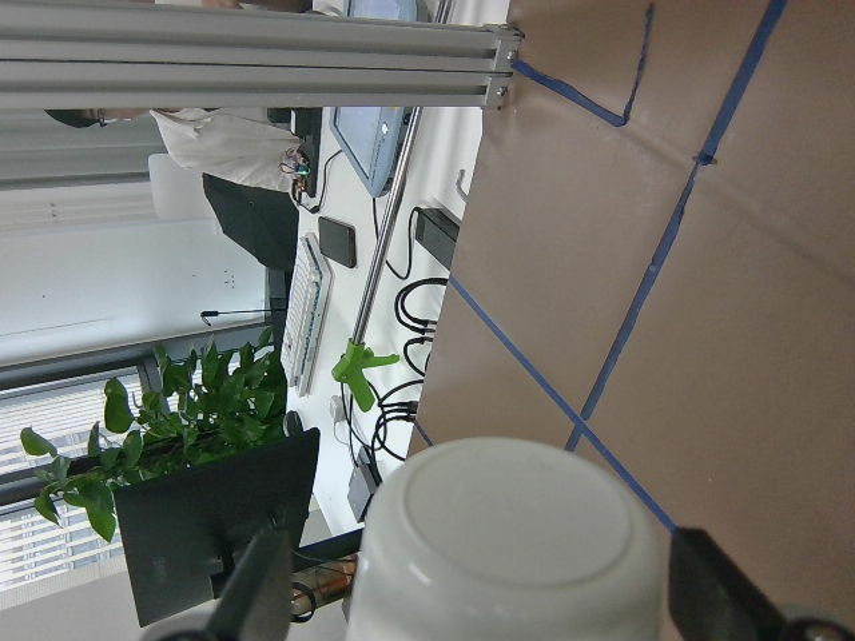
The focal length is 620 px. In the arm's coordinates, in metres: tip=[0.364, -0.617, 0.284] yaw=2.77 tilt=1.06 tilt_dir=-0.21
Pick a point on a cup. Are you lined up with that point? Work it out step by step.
Cup: pixel (515, 534)
Spot straight below the gripper: right of the image
Error right in the image ~ 0.041 m (measured in the arm's xy plane; from this camera angle, the point appears left of the landing spot)
Error up in the image ~ 0.032 m
Image right, in the arm's axes = (cos(yaw), sin(yaw)) = (cos(2.77), sin(2.77)) = (-0.932, 0.363)
Image up, in the arm's axes = (-sin(yaw), cos(yaw)) = (-0.363, -0.932)
Move = error right * image right + error up * image up = 0.041 * (-0.932, 0.363) + 0.032 * (-0.363, -0.932) = (-0.050, -0.015) m
Goal = tip + move = (0.364, -0.617) + (-0.050, -0.015) = (0.314, -0.632) m
Distance to move = sqrt((-0.050)**2 + (-0.015)**2) = 0.052 m
Lined up (within 0.02 m)? 0.052 >= 0.02, so no
